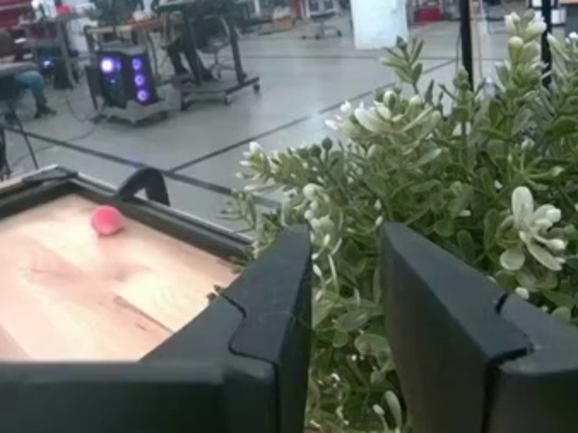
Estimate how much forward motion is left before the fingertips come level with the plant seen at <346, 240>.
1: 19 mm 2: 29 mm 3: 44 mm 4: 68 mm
3: 44 mm
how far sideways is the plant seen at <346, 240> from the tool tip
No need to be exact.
5 mm right
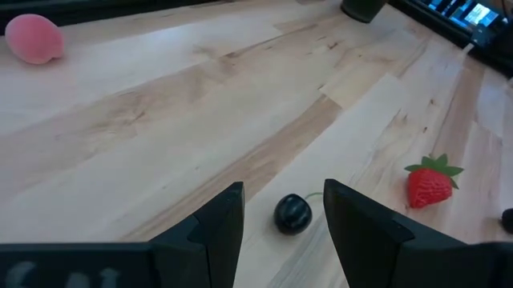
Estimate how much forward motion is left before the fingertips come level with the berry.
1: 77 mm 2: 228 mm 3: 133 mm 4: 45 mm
4: 45 mm
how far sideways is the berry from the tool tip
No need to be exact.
11 mm right
